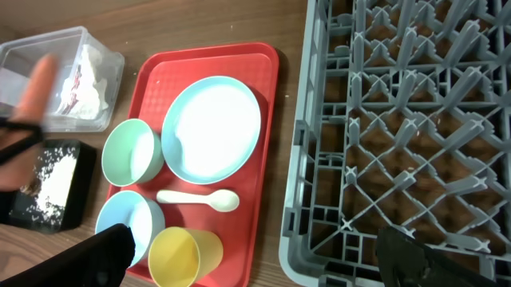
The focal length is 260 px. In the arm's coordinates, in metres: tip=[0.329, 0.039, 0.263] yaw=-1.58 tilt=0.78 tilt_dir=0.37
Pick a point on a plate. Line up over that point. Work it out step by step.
Plate: at (211, 123)
Spot straight below the gripper: (322, 224)
Gap right in the image ≈ -0.174 m
Gap up in the image ≈ 0.160 m
Image right, in the arm's axes = (cos(yaw), sin(yaw)) = (cos(-1.58), sin(-1.58)) = (-0.009, -1.000)
Image up, in the arm's axes = (-sin(yaw), cos(yaw)) = (1.000, -0.009)
Move = gap right * image right + gap up * image up = -0.174 * (-0.009, -1.000) + 0.160 * (1.000, -0.009) = (0.162, 0.173) m
Goal = tip + move = (0.329, 0.039) + (0.162, 0.173) = (0.491, 0.212) m
Length of the move = sqrt(0.162^2 + 0.173^2) = 0.237 m
Lined up before moving (within 0.02 m)? 0.237 >= 0.02, so no
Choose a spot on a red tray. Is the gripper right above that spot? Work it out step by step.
Red tray: at (245, 62)
Spot straight below the gripper: (322, 224)
Gap right in the image ≈ -0.115 m
Gap up in the image ≈ 0.268 m
Image right, in the arm's axes = (cos(yaw), sin(yaw)) = (cos(-1.58), sin(-1.58)) = (-0.009, -1.000)
Image up, in the arm's axes = (-sin(yaw), cos(yaw)) = (1.000, -0.009)
Move = gap right * image right + gap up * image up = -0.115 * (-0.009, -1.000) + 0.268 * (1.000, -0.009) = (0.269, 0.113) m
Goal = tip + move = (0.329, 0.039) + (0.269, 0.113) = (0.598, 0.152) m
Length of the move = sqrt(0.269^2 + 0.113^2) = 0.292 m
Lined up (within 0.02 m)? 0.292 >= 0.02, so no
